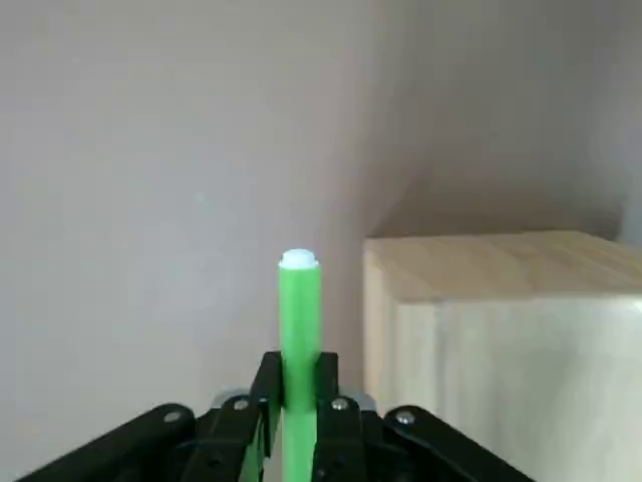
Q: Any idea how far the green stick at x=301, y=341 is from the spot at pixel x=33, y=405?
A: approximately 55.2 cm
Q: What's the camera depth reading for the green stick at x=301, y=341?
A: approximately 14.6 cm
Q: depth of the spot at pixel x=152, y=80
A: approximately 42.2 cm
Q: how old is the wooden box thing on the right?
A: Can't tell its age from a photo.
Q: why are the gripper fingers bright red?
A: They aren't red, the fingers are black.
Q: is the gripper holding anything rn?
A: Yes, it has a green stick with a whitish top between its fingers.
